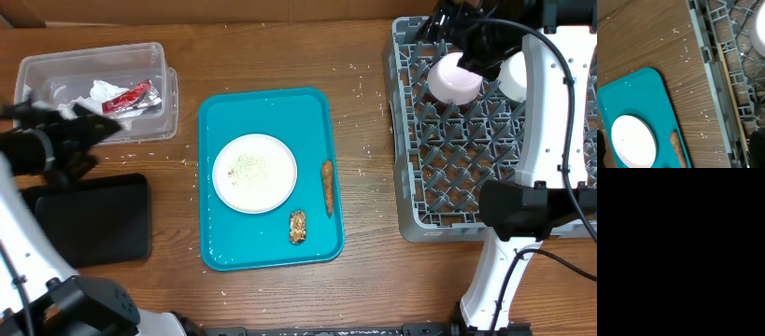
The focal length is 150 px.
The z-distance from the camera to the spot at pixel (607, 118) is 54.8 cm.
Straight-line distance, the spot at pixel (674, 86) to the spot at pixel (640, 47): 15.7 cm.
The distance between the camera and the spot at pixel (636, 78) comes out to 45.7 cm.
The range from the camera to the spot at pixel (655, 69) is 42.7 cm.
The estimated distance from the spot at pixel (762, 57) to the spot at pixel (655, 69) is 26.6 cm.
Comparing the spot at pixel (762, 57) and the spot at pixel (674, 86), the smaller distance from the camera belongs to the spot at pixel (762, 57).
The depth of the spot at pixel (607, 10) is 45.8 cm.
